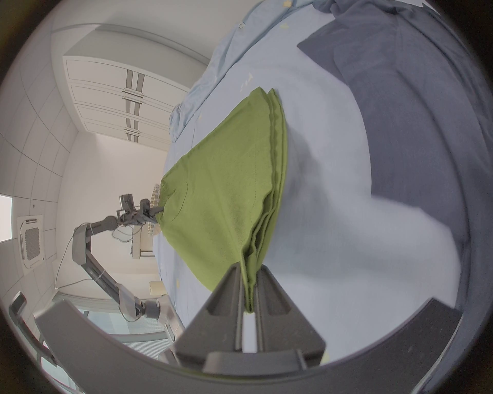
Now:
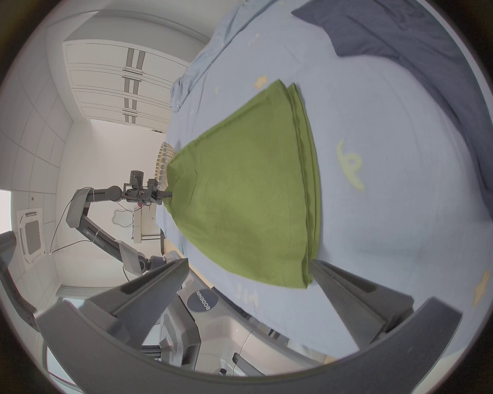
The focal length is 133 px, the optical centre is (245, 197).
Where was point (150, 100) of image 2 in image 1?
[152, 122]
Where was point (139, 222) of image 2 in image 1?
[138, 238]
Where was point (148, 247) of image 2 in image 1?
[146, 263]
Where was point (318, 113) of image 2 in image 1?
[302, 294]
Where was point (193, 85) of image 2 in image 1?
[189, 119]
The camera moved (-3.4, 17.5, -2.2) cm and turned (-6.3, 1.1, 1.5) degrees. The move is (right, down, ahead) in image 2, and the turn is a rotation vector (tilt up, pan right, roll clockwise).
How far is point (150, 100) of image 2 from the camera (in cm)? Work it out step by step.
Match in image 1: (152, 122)
Lens distortion: too large to triangulate
Depth ≈ 124.0 cm
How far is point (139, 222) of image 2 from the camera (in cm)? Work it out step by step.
Match in image 1: (138, 238)
Lens distortion: too large to triangulate
Depth ≈ 259.0 cm
